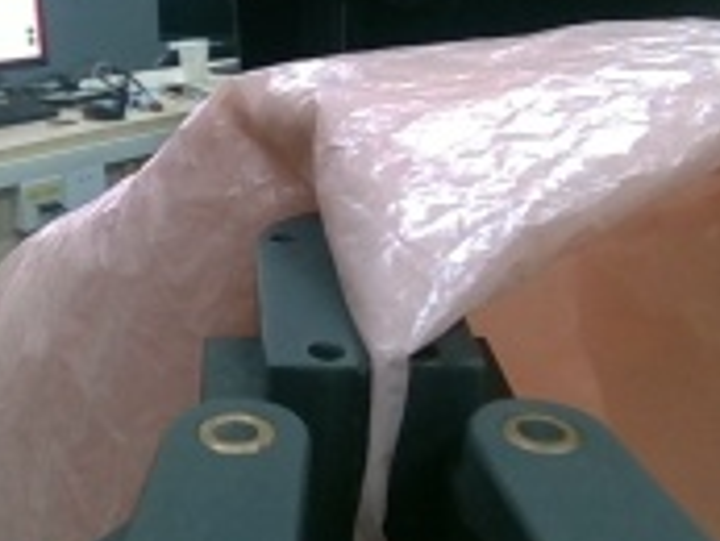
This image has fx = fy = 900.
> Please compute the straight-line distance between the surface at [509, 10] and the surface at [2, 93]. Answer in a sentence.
Measured point to point, the surface at [509, 10] and the surface at [2, 93] are 3.4 ft apart.
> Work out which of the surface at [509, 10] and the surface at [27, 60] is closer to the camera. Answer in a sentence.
In the depth comparison of the surface at [509, 10] and the surface at [27, 60], the closer one is the surface at [509, 10].
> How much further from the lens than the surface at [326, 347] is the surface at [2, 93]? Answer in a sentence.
Subtracting the depth of the surface at [326, 347] from that of the surface at [2, 93] gives 5.5 ft.
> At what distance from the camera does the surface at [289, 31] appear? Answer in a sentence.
The surface at [289, 31] appears at a camera distance of 4.8 ft.
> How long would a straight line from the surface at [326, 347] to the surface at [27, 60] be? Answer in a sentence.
Between the surface at [326, 347] and the surface at [27, 60], the distance is 6.1 ft.
